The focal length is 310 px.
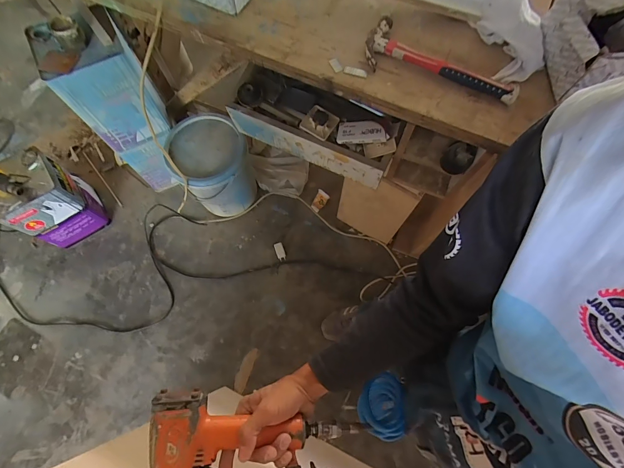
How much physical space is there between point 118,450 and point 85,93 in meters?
0.936

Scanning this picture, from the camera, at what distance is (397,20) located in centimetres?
70.1

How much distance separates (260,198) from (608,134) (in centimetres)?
132.9

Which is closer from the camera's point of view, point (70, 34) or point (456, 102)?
point (456, 102)

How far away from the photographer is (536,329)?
271mm

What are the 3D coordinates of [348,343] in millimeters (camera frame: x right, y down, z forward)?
(51, 154, 440)

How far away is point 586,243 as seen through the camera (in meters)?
0.214

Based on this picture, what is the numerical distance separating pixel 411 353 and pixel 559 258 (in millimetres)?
252

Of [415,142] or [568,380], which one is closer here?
[568,380]

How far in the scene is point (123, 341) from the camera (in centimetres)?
123.6

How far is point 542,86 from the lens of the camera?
638 mm

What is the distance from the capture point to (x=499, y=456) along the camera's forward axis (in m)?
0.348

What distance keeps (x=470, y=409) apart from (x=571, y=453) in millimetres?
92

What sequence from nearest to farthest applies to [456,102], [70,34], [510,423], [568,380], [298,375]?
[568,380] < [510,423] < [298,375] < [456,102] < [70,34]

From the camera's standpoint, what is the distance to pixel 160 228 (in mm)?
1431

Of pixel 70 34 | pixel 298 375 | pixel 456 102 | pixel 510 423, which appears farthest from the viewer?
pixel 70 34

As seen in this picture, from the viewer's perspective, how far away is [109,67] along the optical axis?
34.68 inches

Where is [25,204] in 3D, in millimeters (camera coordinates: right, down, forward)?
(-1024, -104, 1118)

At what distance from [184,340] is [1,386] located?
0.677m

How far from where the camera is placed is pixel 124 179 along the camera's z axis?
4.906 feet

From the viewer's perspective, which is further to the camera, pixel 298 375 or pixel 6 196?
pixel 6 196

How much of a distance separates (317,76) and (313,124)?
152mm

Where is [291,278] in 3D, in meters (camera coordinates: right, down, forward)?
(-0.089, 0.188, 1.332)
